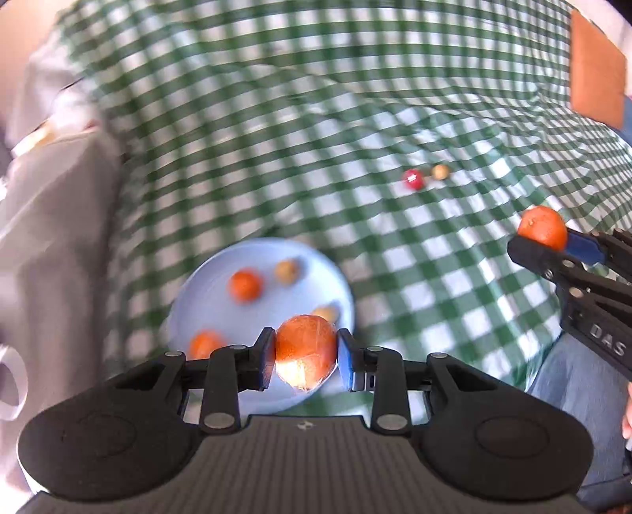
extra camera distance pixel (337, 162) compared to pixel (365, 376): 35.3cm
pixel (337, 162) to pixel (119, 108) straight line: 42.1cm
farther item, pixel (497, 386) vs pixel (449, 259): pixel (449, 259)
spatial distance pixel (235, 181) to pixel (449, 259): 33.8cm
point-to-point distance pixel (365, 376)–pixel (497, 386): 4.9cm
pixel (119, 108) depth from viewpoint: 40.9cm
